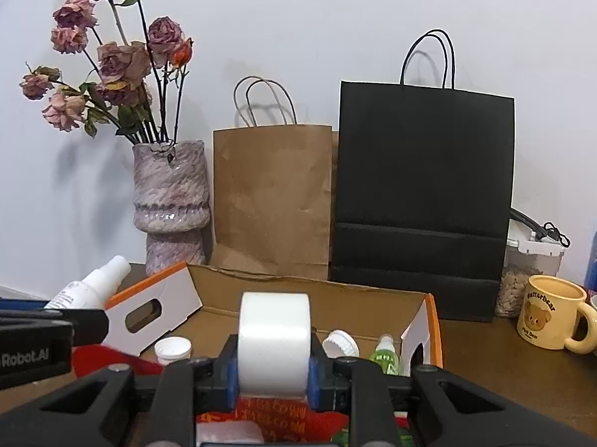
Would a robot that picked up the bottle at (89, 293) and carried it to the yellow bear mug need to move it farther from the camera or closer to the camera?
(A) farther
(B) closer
A
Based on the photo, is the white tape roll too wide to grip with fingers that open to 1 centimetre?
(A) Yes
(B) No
A
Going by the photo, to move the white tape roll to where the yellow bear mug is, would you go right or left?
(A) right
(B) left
A
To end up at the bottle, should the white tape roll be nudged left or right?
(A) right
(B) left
B
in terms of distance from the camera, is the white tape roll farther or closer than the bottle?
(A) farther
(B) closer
B
